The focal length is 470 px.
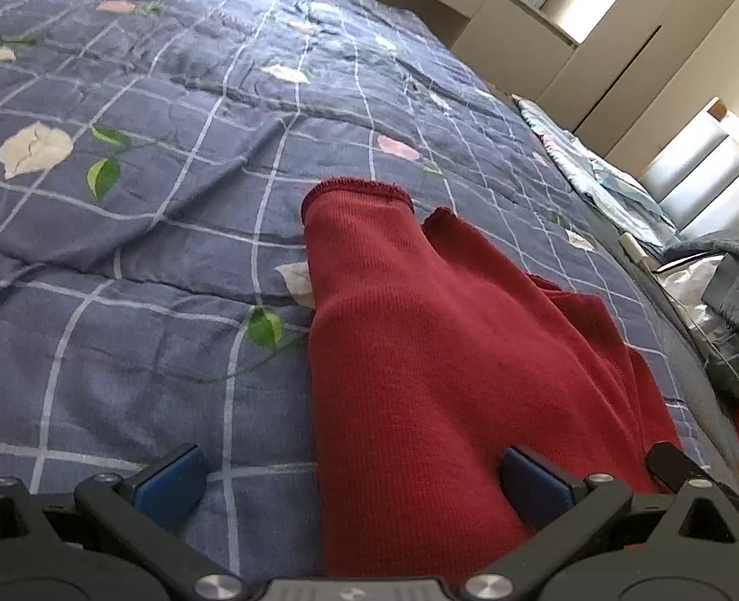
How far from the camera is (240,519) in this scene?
0.131 meters

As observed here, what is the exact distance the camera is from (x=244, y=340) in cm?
18.4

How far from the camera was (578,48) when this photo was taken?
1631 millimetres

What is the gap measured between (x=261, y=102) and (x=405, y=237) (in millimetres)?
229

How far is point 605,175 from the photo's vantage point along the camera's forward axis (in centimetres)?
105.5

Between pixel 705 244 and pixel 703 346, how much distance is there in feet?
0.745

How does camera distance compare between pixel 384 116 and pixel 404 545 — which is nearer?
pixel 404 545

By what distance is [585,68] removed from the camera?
66.86 inches

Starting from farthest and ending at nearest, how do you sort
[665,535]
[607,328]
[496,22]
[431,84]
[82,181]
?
[496,22] → [431,84] → [607,328] → [82,181] → [665,535]

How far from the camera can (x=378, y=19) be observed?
87.8 cm

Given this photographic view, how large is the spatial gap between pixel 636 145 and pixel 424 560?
2.346 meters

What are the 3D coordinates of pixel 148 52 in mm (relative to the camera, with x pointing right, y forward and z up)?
(-189, 327, 222)

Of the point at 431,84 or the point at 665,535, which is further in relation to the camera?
the point at 431,84

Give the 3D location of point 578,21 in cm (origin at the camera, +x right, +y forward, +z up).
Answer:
(94.2, 164.7, 127.8)

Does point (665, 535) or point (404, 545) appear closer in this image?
point (665, 535)

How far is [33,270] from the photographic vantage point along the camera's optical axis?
0.153 metres

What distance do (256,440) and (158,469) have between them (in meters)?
0.050

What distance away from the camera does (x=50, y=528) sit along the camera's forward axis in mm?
61

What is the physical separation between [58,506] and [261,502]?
75 mm

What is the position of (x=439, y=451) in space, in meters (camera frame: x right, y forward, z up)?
(0.020, 0.126, -0.043)

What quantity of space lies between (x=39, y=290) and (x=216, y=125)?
18.3cm

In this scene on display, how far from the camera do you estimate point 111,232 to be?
0.183 meters

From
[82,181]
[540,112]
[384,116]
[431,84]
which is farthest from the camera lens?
[540,112]
